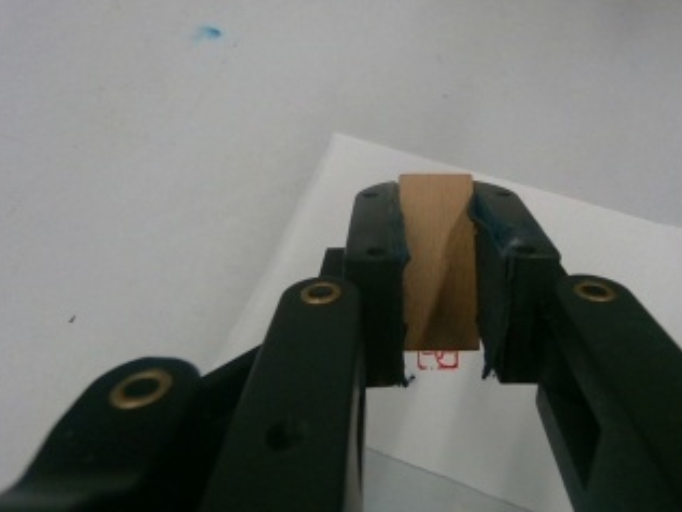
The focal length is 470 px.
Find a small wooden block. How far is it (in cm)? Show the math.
Location: (437, 276)
Edge pixels: (436, 176), (442, 350)
Size in pixels = √((442 - 436)² + (350 - 176)²) = 174 px
True size ≈ 3.9 cm
Depth = focal length · true size / size in pixels = 470 · 3.9 / 174 = 10.5 cm
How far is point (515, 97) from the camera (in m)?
0.18
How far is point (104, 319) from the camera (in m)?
0.16
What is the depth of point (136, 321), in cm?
16.1
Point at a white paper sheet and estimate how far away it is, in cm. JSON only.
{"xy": [457, 424], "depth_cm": 14.3}
